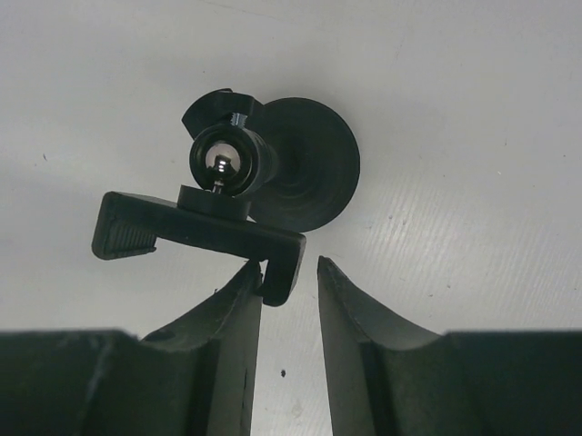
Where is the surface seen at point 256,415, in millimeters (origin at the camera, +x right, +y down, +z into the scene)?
(-34, 186, 340)

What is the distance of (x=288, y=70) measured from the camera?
298mm

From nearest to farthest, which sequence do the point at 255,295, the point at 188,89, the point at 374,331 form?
the point at 374,331 < the point at 255,295 < the point at 188,89

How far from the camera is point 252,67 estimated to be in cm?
30.2

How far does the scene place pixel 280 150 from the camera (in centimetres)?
29.2

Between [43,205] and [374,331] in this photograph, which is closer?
[374,331]

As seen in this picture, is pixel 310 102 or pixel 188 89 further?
pixel 188 89

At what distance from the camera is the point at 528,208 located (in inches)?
11.06

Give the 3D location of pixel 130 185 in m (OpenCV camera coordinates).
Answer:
(-0.152, -0.035, 0.333)

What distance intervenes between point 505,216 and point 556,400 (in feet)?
0.969

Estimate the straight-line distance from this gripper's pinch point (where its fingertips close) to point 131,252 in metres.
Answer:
0.062

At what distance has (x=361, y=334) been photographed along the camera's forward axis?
0.071 m

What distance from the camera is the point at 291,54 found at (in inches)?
11.66

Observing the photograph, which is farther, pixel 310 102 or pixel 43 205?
pixel 43 205

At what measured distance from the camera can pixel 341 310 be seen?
9.0 centimetres

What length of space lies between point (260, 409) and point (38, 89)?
0.374 m

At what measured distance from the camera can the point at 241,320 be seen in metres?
0.088

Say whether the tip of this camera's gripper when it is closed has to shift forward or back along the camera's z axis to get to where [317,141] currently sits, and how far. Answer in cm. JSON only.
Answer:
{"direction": "forward", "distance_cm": 13.7}

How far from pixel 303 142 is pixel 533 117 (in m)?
0.180

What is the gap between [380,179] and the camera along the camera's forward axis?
29.6cm

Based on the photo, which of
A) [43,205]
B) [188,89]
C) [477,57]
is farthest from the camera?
[43,205]

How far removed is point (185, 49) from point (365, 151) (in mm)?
181

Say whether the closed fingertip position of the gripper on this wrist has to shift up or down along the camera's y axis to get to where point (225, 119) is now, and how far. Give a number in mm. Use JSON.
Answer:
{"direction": "up", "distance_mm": 64}

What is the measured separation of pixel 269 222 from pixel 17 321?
0.980 feet

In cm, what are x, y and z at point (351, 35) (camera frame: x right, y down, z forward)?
(4.8, -15.2, 28.7)

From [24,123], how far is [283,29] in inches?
10.53

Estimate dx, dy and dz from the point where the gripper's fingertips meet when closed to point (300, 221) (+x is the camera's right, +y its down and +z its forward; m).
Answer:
(0.008, -0.019, 0.150)
